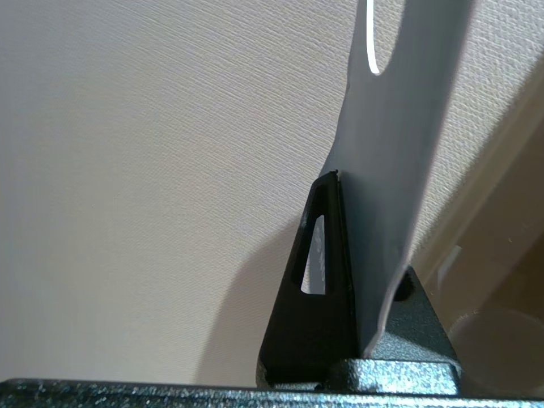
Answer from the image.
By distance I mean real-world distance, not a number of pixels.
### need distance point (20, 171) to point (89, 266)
3.0in

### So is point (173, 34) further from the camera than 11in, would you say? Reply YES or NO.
NO

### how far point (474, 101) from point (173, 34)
4.5in

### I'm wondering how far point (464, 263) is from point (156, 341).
8.2in

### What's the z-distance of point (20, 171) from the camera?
10.0in

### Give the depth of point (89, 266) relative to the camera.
10.1in

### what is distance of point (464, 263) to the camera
4.4in

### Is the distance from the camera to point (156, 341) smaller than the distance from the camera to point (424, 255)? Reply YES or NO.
NO

